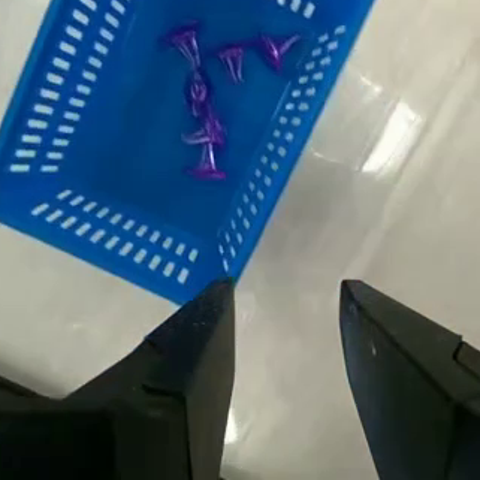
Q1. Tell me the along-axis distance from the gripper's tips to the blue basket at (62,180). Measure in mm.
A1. 136

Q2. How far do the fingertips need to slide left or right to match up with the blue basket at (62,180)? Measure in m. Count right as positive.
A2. -0.102

